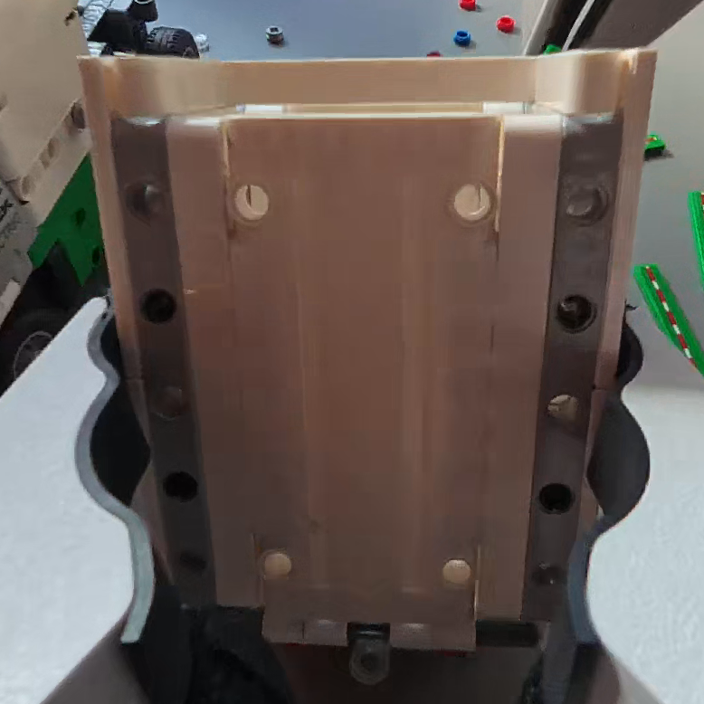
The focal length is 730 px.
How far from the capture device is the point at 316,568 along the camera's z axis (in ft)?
0.431

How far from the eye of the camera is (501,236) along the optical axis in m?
0.105

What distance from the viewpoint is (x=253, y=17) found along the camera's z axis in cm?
35.4

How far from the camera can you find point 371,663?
0.468 ft

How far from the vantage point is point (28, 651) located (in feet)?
0.227
